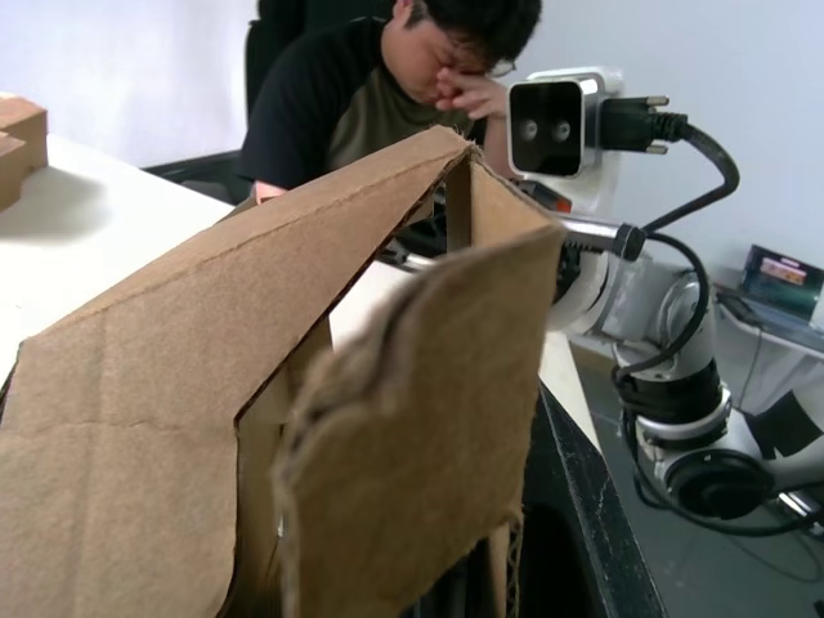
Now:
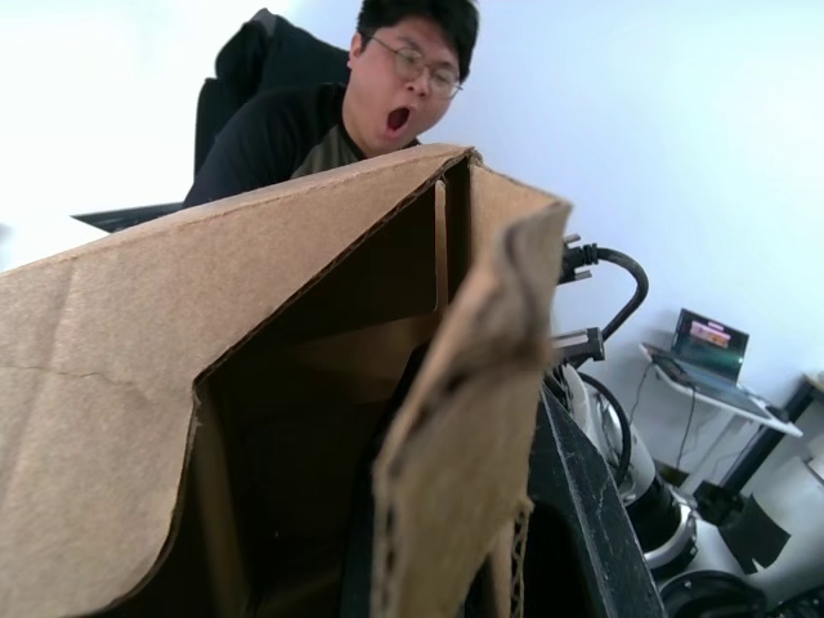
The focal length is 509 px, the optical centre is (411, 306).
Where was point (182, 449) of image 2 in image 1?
on the gripper
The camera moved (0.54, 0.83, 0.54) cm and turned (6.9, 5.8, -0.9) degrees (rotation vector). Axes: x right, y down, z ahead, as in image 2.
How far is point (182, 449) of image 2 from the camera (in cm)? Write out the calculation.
In image 1: it moves with the camera, so can't triangulate
Depth by eye ≈ 5.8 cm
